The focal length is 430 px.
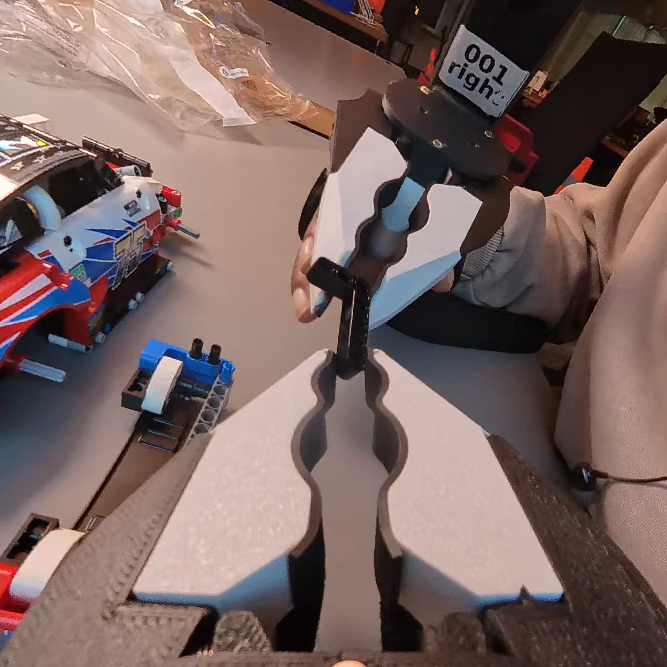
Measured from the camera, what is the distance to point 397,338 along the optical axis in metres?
0.319

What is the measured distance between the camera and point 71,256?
0.197 metres

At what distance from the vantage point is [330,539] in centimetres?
17.2

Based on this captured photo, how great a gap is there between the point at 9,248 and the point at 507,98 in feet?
0.769

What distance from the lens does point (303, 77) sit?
81.3cm

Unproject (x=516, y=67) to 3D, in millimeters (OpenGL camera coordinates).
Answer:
(87, 122, -220)

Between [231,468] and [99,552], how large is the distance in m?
0.026

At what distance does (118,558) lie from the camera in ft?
0.215

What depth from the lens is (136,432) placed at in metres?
0.181

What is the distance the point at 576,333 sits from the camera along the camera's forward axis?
408 millimetres

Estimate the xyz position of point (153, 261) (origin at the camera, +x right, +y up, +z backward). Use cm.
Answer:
(-10.7, 3.9, -27.1)

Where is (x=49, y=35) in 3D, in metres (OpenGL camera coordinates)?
(-0.261, 0.268, -0.456)

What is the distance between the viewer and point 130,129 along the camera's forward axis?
17.03 inches

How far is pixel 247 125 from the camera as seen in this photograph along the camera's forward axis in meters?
0.571
